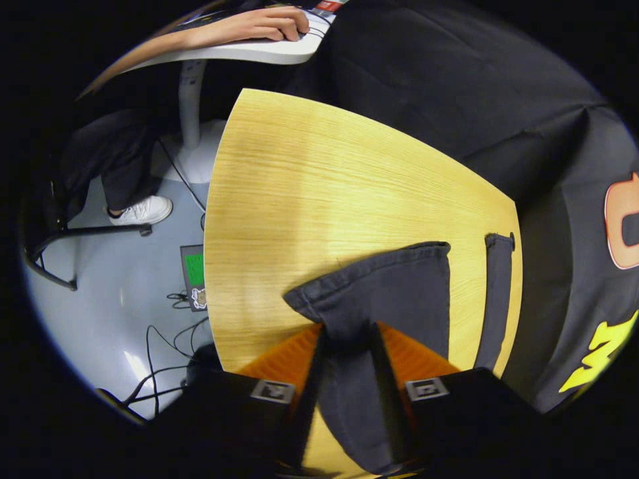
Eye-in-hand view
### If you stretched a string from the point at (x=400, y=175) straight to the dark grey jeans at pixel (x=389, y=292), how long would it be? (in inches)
4.5 in

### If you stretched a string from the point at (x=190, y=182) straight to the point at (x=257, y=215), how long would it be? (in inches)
24.8 in

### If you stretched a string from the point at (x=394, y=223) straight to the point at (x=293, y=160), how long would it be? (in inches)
3.7 in

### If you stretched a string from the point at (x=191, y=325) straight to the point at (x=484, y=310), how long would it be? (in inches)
28.1 in

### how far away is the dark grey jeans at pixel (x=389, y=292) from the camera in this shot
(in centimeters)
14.0 cm

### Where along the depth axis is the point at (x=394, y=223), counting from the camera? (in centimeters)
15.9 cm

